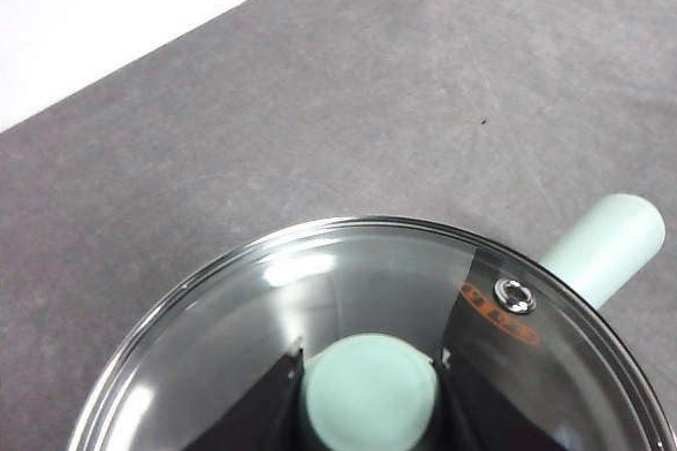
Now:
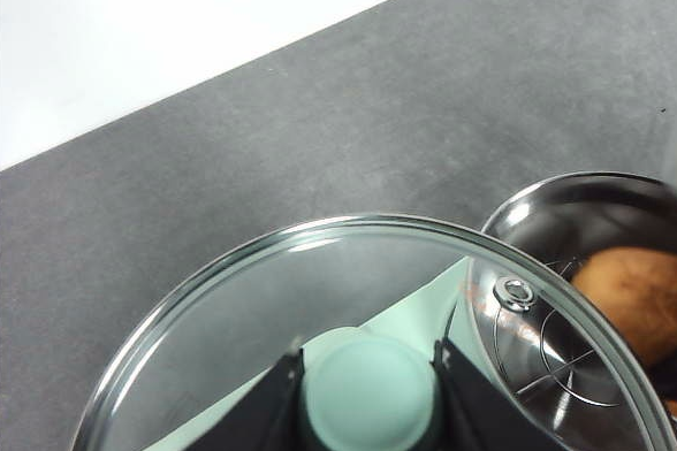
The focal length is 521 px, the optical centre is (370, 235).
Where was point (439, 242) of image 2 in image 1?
moved
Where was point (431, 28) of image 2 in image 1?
[210, 71]
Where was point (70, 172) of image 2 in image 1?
out of view
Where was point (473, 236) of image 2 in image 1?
moved
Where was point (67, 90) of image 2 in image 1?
out of view
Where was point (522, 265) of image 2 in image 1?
moved
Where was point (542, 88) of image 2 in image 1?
[345, 119]
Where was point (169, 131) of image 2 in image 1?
out of view
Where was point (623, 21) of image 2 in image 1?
[430, 32]
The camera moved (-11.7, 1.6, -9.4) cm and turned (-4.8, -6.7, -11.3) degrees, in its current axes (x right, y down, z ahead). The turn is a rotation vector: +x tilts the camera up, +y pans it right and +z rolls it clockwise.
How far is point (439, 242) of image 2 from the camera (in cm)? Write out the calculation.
In image 1: it moved, so can't triangulate
Depth ≈ 17.5 cm
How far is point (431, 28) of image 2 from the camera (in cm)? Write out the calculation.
In image 1: (210, 71)
Lens distortion: small
Corrected for the turn = (210, 71) rotated by (4.8, 6.7, 11.3) degrees = (310, 4)
Shift in x = 310 − 431 = -121 px
Pixels from centre = 310 − 370 = -60 px
Depth = (focal length × move right − pixels from centre × move ahead) ÷ shift = (521 × (-11.7) − (-60) × (-9.4)) ÷ (-121) = (-6095.7 − 564) ÷ (-121) = -6659.7 ÷ (-121) = 55.0 cm
